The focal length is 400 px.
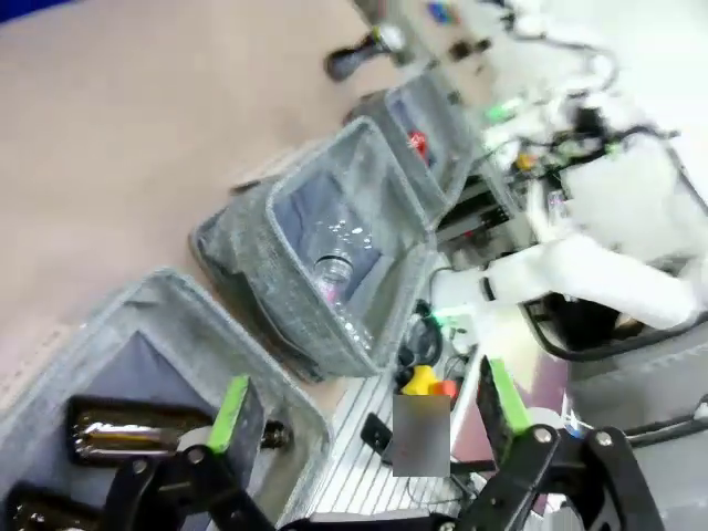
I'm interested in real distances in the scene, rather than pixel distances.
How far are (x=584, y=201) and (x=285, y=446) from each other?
331.2 centimetres

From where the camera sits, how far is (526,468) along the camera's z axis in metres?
0.083

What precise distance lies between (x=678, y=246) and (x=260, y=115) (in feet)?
11.844

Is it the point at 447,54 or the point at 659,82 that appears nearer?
the point at 447,54

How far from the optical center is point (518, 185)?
187.0cm

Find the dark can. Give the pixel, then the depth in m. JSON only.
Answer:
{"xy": [360, 53], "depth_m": 0.614}

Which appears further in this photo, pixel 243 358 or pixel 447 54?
pixel 447 54

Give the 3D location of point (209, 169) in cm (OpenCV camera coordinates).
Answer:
(-16.3, -11.4, 42.3)

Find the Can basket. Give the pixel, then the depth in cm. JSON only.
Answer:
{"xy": [441, 166], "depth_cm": 85.3}

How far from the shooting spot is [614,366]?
264.1cm

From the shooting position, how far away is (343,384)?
48.1 cm

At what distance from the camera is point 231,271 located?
1.190 feet

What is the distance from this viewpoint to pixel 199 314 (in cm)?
30.3

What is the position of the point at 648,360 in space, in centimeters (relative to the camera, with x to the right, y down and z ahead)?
(223.3, 67.2, 241.8)

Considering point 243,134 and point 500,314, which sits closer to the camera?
point 243,134

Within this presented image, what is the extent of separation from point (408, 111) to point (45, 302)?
30.19 inches

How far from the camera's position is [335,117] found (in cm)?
63.7

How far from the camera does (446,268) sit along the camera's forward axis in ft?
3.330

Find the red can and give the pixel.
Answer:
[417,142]

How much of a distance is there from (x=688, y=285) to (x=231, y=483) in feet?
2.841
